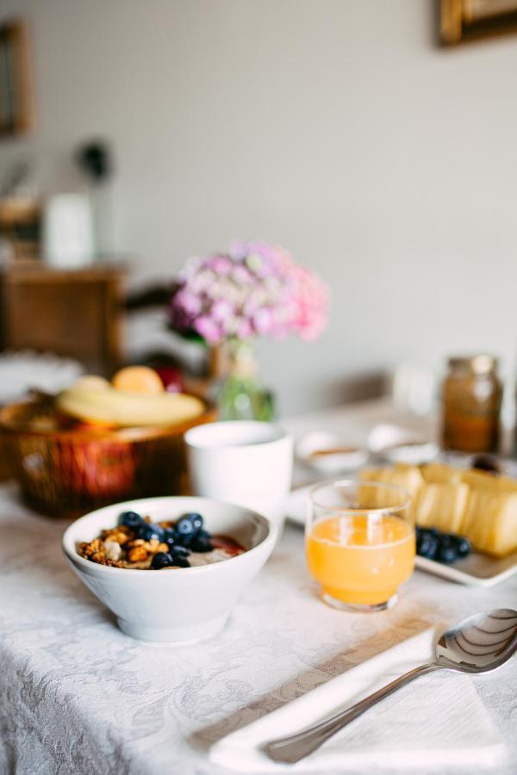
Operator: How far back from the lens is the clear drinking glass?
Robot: approx. 0.792 metres
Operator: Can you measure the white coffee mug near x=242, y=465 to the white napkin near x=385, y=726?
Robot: approx. 0.262 metres
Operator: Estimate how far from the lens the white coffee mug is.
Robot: approx. 0.864 metres
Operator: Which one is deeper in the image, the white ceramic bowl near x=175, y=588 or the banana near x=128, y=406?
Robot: the banana
